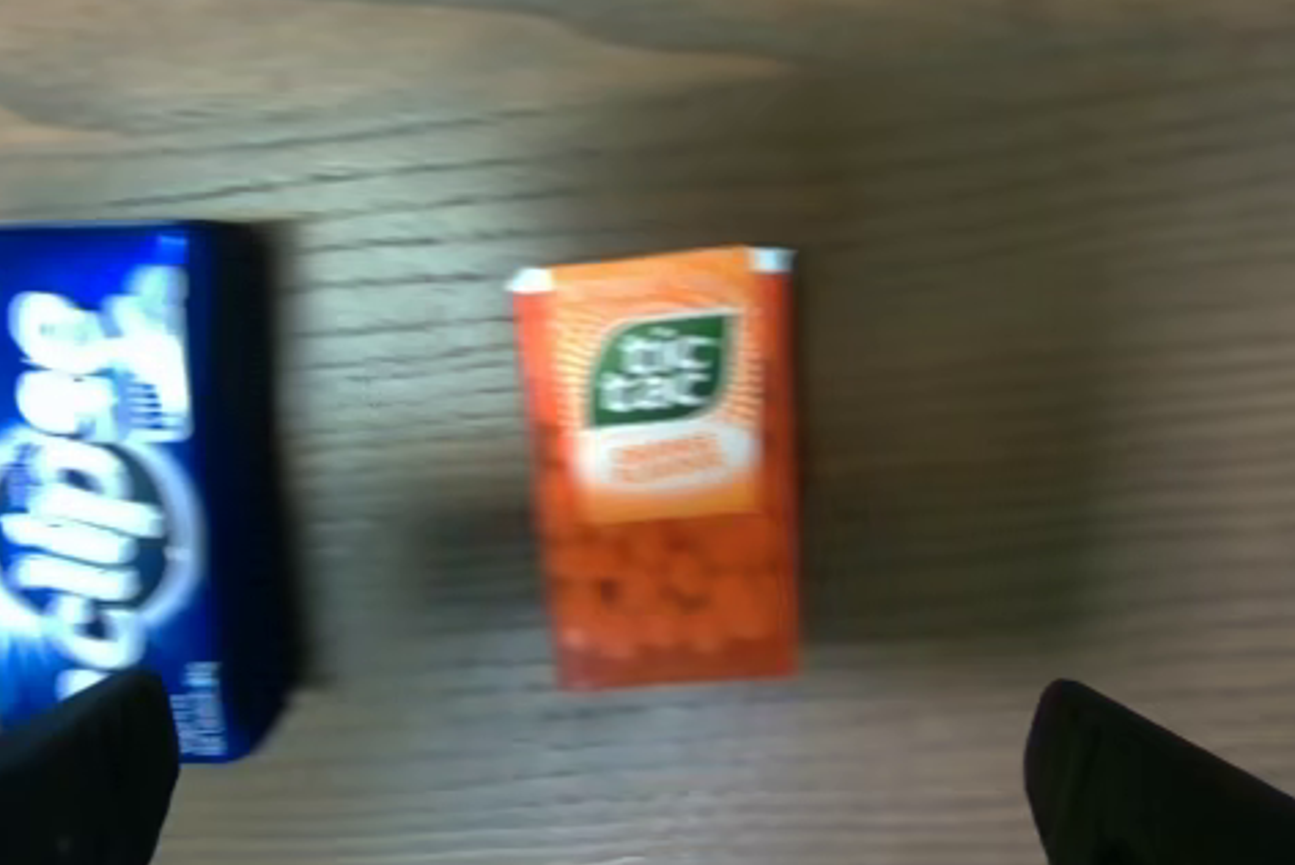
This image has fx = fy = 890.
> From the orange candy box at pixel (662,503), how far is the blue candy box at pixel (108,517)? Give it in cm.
Approximately 7.6cm.
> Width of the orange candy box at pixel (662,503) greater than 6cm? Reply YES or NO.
NO.
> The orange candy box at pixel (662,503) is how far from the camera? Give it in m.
Approximately 0.128m.
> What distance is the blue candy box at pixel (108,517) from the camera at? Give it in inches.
Approximately 4.7in.
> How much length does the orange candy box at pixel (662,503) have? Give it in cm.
Approximately 6.4cm.
